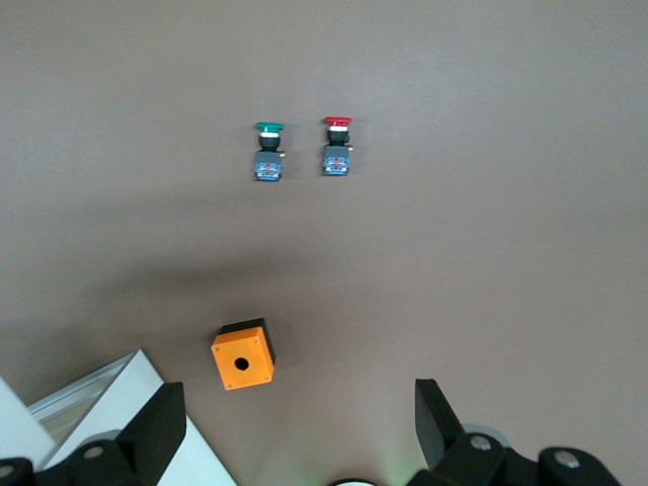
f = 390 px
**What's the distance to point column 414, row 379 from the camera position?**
Looking through the camera, point column 414, row 379 is about 0.659 meters away.

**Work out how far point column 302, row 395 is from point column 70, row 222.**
The real-world distance between point column 302, row 395 and point column 70, row 222 is approximately 0.457 meters.

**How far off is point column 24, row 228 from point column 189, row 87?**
Point column 24, row 228 lies at a distance from point column 189, row 87 of about 0.333 meters.

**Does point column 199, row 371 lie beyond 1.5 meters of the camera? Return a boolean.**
False

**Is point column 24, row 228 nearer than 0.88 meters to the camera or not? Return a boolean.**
True

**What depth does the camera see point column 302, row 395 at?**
The camera depth at point column 302, row 395 is 0.666 meters.

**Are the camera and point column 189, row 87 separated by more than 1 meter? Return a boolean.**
False

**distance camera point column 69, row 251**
Point column 69, row 251 is at a depth of 0.596 meters.

